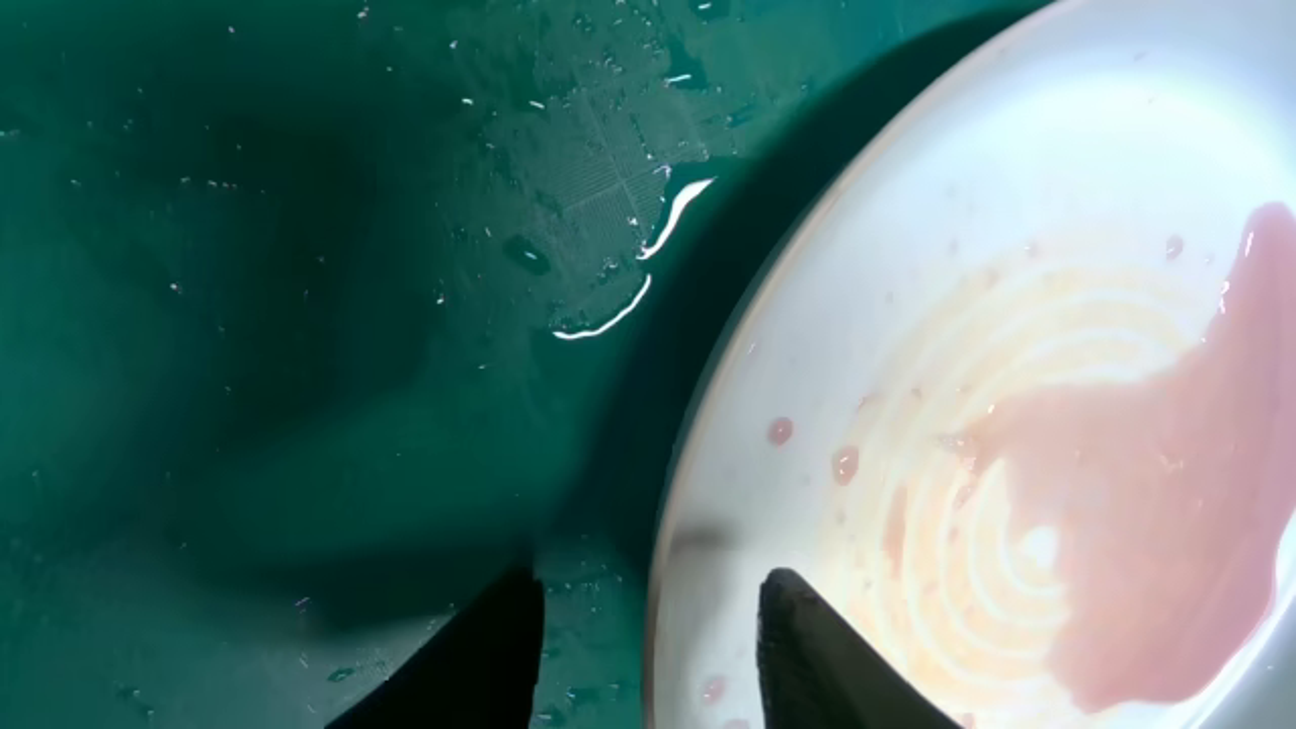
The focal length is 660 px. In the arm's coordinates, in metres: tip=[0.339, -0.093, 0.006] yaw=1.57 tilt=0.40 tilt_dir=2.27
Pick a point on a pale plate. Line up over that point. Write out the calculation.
Pale plate: at (1096, 142)
Going straight down, the gripper lands at: (626, 566)
Gap right in the image ≈ 0.082 m
Gap up in the image ≈ 0.068 m
Image right, in the arm's axes = (cos(yaw), sin(yaw)) = (cos(1.57), sin(1.57)) = (0.001, 1.000)
Image up, in the arm's axes = (-sin(yaw), cos(yaw)) = (-1.000, 0.001)
Move = gap right * image right + gap up * image up = 0.082 * (0.001, 1.000) + 0.068 * (-1.000, 0.001) = (-0.068, 0.082) m
New position = tip + move = (0.339, -0.093) + (-0.068, 0.082) = (0.271, -0.011) m
Length of the move = sqrt((-0.068)^2 + 0.082^2) = 0.107 m
Already lined up (within 0.02 m)? 0.107 >= 0.02, so no
